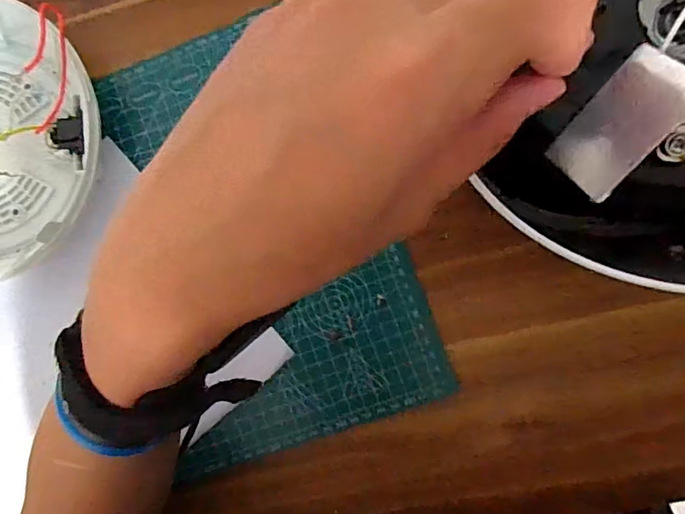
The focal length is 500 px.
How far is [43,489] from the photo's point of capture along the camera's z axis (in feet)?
0.77

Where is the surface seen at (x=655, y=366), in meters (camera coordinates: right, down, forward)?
(0.206, 0.074, 0.354)

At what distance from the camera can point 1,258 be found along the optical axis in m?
0.34

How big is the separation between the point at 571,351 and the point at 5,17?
458 mm

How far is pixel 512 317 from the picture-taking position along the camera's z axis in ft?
1.16

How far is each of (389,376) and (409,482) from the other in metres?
0.08

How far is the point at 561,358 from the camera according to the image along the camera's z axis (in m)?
0.35

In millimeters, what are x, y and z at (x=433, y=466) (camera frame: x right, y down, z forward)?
(62, 147, 351)

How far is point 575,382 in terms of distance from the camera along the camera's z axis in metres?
0.35

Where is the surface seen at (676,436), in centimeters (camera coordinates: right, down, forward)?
(22.0, 12.0, 35.2)

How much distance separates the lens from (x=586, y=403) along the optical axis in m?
0.35

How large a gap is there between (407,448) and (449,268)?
0.423 ft

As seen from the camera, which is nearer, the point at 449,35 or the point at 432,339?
the point at 449,35

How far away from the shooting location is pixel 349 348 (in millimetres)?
353

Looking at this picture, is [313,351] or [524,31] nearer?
[524,31]

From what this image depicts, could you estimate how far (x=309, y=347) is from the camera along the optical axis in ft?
1.16

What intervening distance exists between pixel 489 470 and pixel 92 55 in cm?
40.0

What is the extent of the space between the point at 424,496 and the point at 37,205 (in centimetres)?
34.5

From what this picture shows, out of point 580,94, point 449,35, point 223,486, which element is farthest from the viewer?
point 223,486

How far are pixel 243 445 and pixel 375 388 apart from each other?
0.337ft

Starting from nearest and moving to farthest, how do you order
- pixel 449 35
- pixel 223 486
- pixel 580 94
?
pixel 449 35
pixel 580 94
pixel 223 486

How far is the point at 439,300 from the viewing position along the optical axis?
0.35m

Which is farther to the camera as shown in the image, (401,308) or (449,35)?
(401,308)
